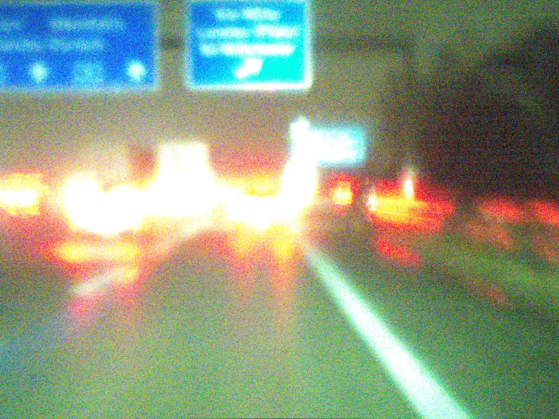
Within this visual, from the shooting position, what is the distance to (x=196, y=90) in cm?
4593

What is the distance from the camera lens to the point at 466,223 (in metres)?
28.4

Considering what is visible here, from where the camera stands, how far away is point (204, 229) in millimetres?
46270

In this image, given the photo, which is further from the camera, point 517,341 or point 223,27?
point 223,27

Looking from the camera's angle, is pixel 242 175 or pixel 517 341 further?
pixel 242 175

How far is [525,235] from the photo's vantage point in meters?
21.2

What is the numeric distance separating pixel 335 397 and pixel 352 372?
1.08 metres

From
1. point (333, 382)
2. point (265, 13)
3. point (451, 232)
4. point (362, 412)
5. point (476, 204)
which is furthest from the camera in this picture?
point (265, 13)

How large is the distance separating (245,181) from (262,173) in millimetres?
696

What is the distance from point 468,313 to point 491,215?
40.7ft

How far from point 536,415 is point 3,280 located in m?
39.9

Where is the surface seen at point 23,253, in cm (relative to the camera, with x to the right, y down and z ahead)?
(-994, 171, 4643)

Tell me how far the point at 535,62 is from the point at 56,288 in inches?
790

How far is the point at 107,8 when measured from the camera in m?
45.9

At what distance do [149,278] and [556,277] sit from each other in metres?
30.4

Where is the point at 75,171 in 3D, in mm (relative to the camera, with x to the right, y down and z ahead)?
(-7851, -1453, 46122)

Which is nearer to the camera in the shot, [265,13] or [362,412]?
[362,412]

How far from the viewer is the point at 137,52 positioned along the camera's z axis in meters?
45.9

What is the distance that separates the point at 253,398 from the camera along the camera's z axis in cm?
877

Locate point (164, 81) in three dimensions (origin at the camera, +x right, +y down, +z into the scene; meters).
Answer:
(-4.41, -4.87, 45.95)

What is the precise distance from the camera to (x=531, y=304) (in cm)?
1836

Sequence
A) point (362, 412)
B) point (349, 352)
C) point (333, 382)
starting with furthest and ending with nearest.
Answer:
point (349, 352), point (333, 382), point (362, 412)

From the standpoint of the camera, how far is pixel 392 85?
4575 cm
